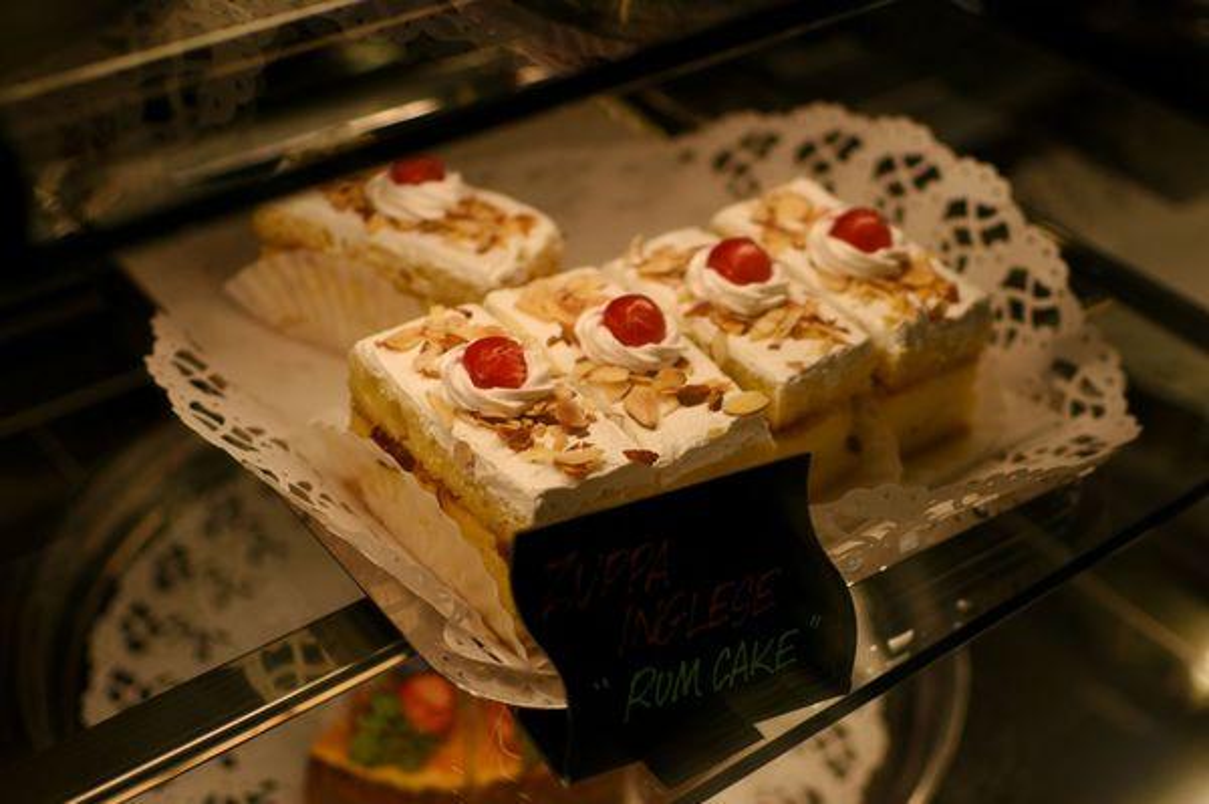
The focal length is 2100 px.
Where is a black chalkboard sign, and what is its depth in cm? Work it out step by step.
Position in the image: (682, 621)
Edges: (520, 714), (823, 553)
Apparent span = √((823 - 520)² + (714 - 553)²) = 343 px
Real span ≈ 8.8 cm
Distance = focal length × real span / apparent span = 2100 × 8.8 / 343 = 53.9 cm
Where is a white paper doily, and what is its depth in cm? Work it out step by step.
Position in the image: (599, 218)
Edges: (180, 412), (1075, 307)
Apparent span = √((1075 - 180)² + (412 - 307)²) = 901 px
Real span ≈ 31.4 cm
Distance = focal length × real span / apparent span = 2100 × 31.4 / 901 = 73.2 cm
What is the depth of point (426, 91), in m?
0.484
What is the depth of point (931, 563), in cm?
62.5
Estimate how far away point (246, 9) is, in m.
0.513
